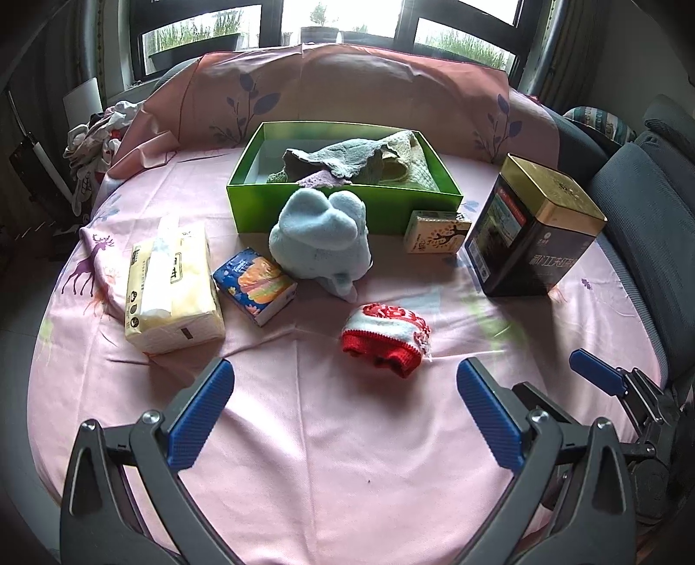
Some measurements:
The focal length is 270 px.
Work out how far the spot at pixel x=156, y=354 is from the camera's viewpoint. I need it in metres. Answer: 0.199
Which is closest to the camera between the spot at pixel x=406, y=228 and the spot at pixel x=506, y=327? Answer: spot at pixel x=506, y=327
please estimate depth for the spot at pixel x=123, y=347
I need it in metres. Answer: 0.196
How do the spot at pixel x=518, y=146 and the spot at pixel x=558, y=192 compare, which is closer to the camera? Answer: spot at pixel x=558, y=192
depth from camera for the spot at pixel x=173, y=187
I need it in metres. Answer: 0.351
